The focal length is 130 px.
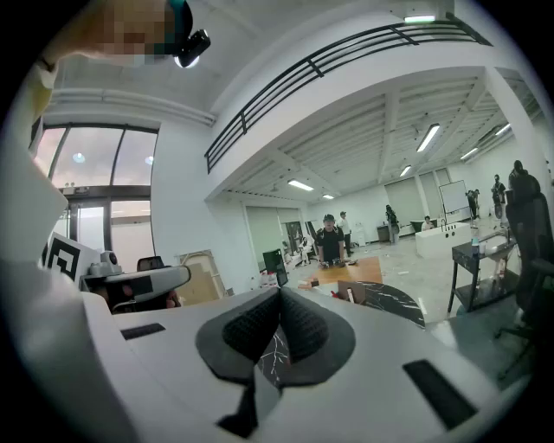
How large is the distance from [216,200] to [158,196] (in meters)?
1.403

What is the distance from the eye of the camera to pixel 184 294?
6.556 ft

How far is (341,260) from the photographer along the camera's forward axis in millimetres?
2077

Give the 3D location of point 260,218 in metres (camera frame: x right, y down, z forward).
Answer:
(-0.680, -0.109, 4.493)

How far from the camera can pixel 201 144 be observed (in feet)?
9.894

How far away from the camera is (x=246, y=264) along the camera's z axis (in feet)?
11.686

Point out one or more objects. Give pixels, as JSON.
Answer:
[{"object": "pen holder", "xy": [348, 295]}]

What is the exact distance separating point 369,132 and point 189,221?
420.0 centimetres

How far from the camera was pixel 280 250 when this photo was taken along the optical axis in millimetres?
4004

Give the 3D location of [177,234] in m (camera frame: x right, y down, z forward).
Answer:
(-2.178, 0.264, 2.349)

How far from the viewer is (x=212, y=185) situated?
2.615m

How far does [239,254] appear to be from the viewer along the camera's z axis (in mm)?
3455

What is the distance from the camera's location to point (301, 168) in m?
2.846

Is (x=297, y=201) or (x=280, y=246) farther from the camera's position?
(x=297, y=201)

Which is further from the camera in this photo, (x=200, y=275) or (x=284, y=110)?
(x=200, y=275)

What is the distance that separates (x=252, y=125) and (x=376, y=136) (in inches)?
99.07

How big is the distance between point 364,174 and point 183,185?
5703mm

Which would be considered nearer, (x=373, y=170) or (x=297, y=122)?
(x=297, y=122)
